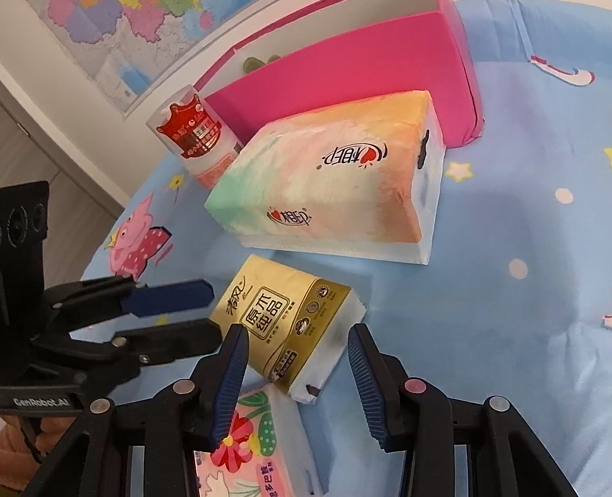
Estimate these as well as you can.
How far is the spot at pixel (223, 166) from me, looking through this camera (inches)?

approximately 7.6 inches

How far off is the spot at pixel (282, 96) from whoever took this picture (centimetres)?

approximately 17.8 centimetres

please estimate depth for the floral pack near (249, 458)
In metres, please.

approximately 0.089 metres

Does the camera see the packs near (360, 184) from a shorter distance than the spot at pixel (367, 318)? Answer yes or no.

yes

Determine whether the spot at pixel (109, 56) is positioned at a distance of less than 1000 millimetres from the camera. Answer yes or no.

yes

